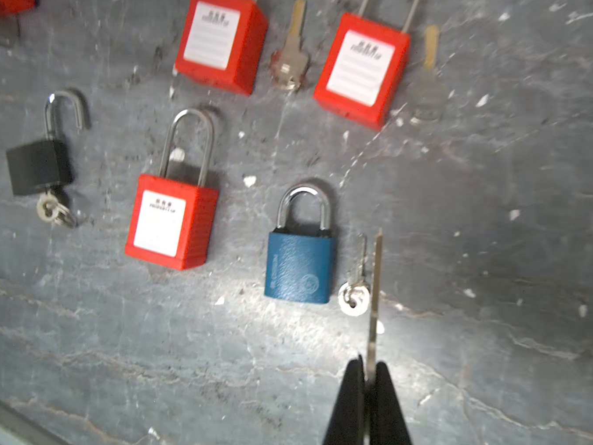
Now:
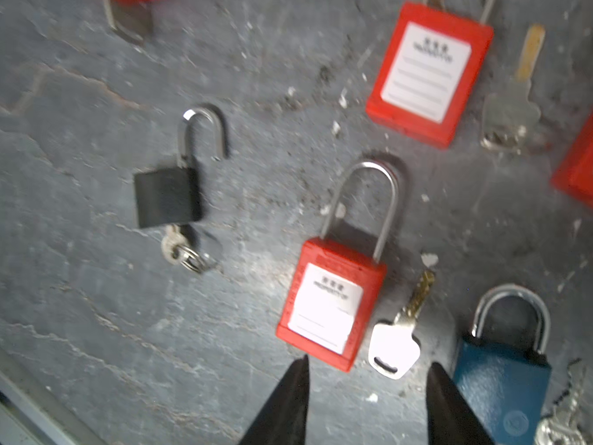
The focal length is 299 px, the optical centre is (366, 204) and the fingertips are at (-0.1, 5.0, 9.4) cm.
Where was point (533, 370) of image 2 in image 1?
[318, 241]
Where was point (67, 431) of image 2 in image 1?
out of view
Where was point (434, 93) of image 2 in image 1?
[219, 49]
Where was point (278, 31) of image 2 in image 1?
[121, 25]
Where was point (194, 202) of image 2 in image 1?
[63, 168]
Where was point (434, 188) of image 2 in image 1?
[247, 126]
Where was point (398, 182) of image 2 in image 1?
[212, 122]
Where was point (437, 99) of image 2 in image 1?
[222, 53]
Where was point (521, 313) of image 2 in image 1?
[317, 208]
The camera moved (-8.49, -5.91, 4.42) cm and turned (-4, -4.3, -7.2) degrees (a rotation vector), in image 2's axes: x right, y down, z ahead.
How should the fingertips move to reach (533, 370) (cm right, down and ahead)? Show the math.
In image 1: (318, 241)
Lens distortion: small
Without the rotation = (318, 241) rotated by (4, 4.3, 7.2) degrees = (338, 215)
Shift in x = 338 - 533 = -195 px
Pixels from centre = 338 - 366 = -28 px
Depth = (focal length · move right - pixels from centre · move ahead) / shift = (299 · (-8.49) - (-28) · 4.42) / (-195) = (-2538.51 - (-123.76)) / (-195) = -2414.75 / (-195) = 12.4 cm
Right of the camera ≈ 7.0 cm
Down from the camera ≈ 6.5 cm
From the fingertips = (right, down, depth) - fingertips = (7.0, 6.5, 12.4) - (-0.1, 5.0, 9.4) = (7.1, 1.5, 3.0) cm
If I closed now, would that point be between the fingertips? no
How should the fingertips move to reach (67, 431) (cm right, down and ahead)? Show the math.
In image 1: out of view, so can't triangulate
Depth ≈ 19.2 cm
Right of the camera ≈ -19.3 cm
Down from the camera ≈ 13.8 cm
From the fingertips = (right, down, depth) - fingertips = (-19.3, 13.8, 19.2) - (-0.1, 5.0, 9.4) = (-19.2, 8.8, 9.8) cm
If I closed now, would that point be between the fingertips? no
